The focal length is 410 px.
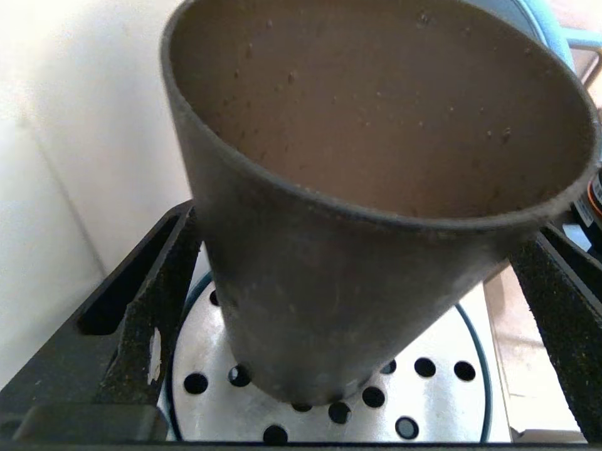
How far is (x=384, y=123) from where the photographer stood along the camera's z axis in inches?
4.94

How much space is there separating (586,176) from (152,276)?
0.084 metres

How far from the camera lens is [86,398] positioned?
6.5 cm

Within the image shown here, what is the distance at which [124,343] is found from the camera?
7.5 centimetres

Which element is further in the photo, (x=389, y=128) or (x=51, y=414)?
(x=389, y=128)

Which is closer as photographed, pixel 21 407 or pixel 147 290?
pixel 21 407

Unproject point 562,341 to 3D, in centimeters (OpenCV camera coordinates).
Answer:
(5.7, 2.5, 8.6)

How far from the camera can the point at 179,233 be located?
10.7cm

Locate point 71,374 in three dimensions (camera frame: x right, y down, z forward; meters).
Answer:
(-0.038, 0.025, 0.069)

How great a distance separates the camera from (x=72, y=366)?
0.070 meters

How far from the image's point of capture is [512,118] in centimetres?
9.4

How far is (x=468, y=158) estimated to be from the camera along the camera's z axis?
108 mm

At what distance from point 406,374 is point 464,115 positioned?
99 millimetres

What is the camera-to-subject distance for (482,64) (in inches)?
3.91

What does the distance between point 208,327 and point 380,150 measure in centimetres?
9.6

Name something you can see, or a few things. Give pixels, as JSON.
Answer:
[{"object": "cup", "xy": [353, 207]}]

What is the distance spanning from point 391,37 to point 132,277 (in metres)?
0.090

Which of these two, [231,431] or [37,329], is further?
[231,431]
